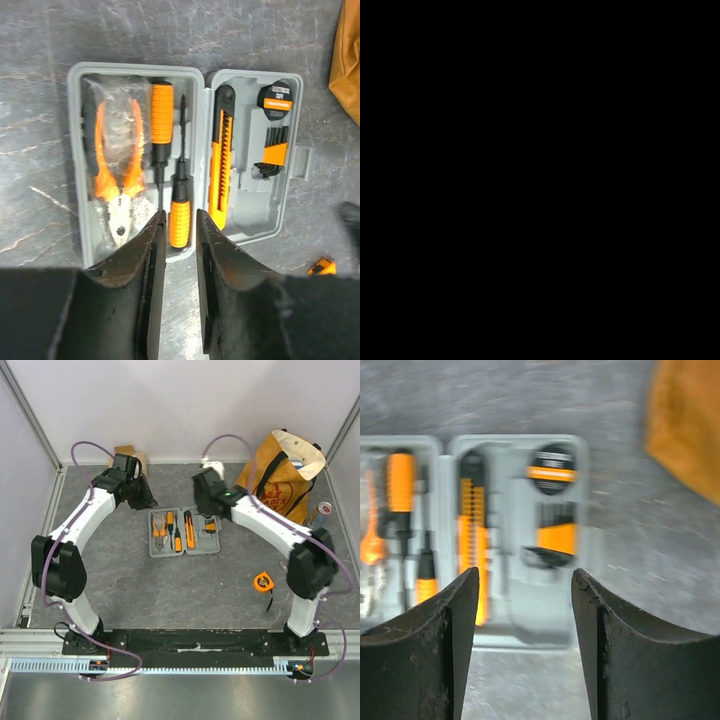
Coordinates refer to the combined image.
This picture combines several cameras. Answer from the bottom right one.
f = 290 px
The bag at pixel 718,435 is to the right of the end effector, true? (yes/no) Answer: yes
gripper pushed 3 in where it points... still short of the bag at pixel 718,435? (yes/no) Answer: yes
